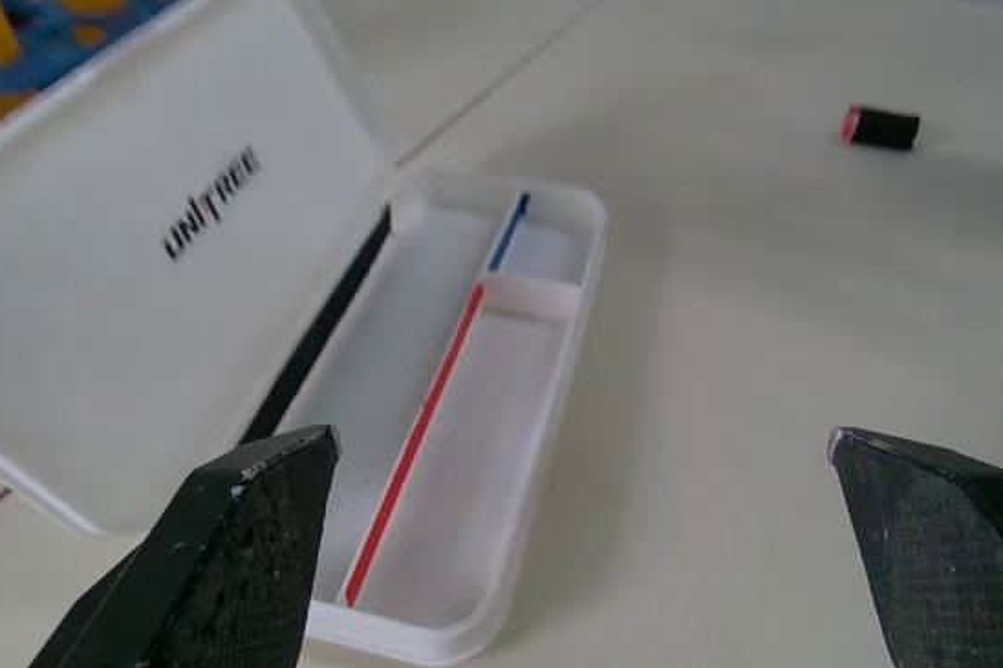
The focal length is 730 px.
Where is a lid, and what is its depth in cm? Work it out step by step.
Pixel: (147, 235)
Opposite edges: (44, 95), (261, 403)
Apparent size = sqrt((261 - 44)**2 + (403 - 95)**2) = 377 px
Real size ~ 9.2 cm
Depth = focal length * real size / apparent size = 730 * 9.2 / 377 = 17.8 cm
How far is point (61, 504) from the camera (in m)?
0.153
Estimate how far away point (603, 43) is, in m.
0.411
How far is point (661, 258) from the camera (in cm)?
27.5
